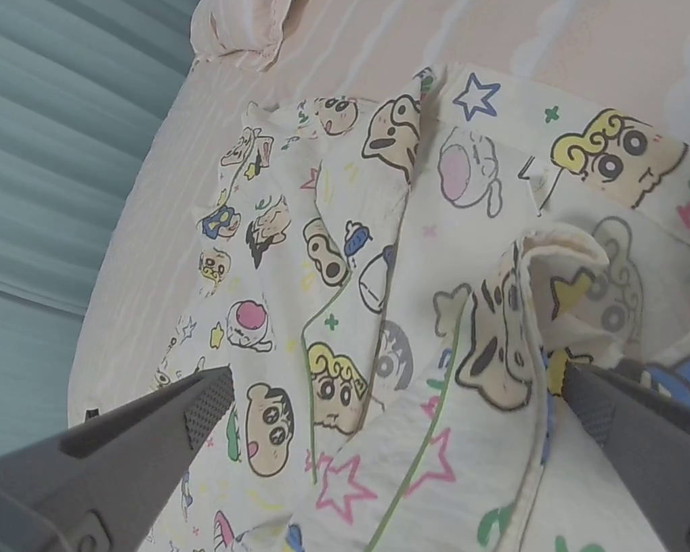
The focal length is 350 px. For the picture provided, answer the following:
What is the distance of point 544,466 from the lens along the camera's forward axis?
0.094 m

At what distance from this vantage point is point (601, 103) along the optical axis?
109 millimetres

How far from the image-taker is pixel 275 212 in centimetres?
25.5

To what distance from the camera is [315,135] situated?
23.6 centimetres

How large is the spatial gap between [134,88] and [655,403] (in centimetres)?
170.6

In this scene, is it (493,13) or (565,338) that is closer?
(565,338)

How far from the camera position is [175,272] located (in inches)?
17.20

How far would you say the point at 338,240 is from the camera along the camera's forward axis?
190 millimetres

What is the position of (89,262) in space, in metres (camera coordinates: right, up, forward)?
(-1.206, 0.011, 1.485)

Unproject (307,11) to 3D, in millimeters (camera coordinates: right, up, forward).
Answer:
(-59, 341, 377)

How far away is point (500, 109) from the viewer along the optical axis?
0.137 m

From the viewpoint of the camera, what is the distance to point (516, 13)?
0.477ft

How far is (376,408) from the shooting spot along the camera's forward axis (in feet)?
0.524

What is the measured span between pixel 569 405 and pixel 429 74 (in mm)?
159

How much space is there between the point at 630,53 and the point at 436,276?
0.435ft

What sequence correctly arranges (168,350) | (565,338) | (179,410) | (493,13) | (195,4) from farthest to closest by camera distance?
(195,4) → (168,350) → (493,13) → (565,338) → (179,410)

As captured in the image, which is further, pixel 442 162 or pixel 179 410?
pixel 442 162

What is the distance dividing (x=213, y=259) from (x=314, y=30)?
10.83 inches

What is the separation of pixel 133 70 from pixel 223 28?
1.103 m

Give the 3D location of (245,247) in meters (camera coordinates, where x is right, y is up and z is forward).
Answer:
(-0.080, 0.021, 0.280)

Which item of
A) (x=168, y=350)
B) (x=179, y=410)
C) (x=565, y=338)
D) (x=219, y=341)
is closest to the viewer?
(x=179, y=410)

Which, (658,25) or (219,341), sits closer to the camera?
(658,25)

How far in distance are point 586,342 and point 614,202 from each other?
50mm
